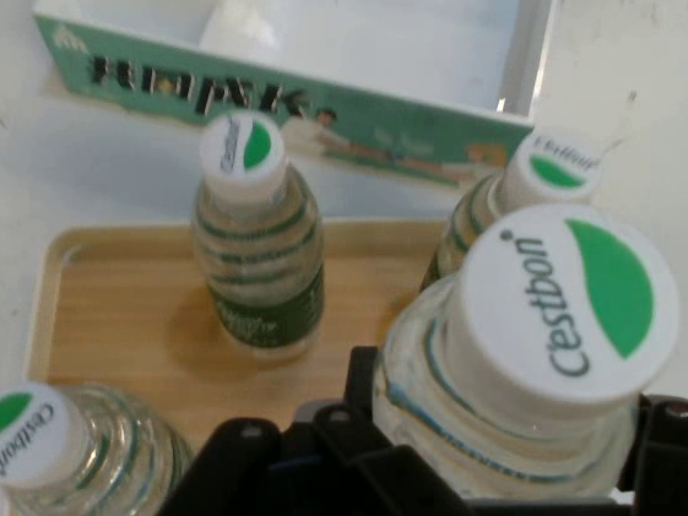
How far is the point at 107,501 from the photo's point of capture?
0.890 ft

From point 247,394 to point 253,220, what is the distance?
0.546 ft

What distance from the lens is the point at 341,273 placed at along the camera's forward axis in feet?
1.497

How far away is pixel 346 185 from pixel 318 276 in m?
0.140

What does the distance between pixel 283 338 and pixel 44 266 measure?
0.160 metres

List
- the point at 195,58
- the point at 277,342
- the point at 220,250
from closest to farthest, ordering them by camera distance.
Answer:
the point at 220,250 → the point at 277,342 → the point at 195,58

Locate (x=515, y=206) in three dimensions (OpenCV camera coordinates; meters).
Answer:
(0.065, -0.020, 0.283)

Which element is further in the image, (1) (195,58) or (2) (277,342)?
(1) (195,58)

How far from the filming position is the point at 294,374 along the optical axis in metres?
0.429

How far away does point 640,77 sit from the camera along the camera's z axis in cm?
52.2

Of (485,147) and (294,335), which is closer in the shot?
(294,335)

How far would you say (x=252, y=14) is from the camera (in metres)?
0.523

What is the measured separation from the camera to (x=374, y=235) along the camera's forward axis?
45.9 cm

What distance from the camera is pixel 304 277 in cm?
33.7

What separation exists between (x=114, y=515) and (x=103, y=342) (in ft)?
0.575

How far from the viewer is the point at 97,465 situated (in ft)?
0.866

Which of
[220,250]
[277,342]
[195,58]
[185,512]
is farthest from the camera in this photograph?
[195,58]

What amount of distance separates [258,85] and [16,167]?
0.570 feet

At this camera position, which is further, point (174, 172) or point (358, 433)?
point (174, 172)

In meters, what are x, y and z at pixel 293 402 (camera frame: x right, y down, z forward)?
(-0.029, 0.082, 0.422)

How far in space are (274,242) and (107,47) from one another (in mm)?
225

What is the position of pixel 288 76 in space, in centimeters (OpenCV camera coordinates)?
(-3.2, -10.5, 42.9)

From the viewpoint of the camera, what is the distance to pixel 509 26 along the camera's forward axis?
1.766ft
